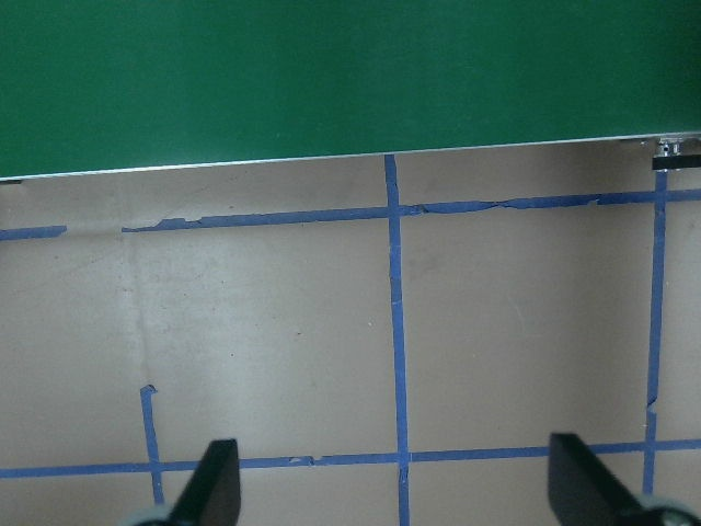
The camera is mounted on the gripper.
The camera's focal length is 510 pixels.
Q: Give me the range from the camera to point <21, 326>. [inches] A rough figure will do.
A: Around 19 inches.
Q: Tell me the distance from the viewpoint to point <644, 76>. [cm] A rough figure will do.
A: Approximately 37 centimetres.
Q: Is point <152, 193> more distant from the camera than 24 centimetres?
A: Yes
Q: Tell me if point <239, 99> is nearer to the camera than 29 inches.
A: Yes
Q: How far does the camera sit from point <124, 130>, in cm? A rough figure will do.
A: I'd estimate 38 centimetres.
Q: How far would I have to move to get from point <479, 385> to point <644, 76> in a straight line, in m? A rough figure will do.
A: Roughly 0.29 metres in a straight line.
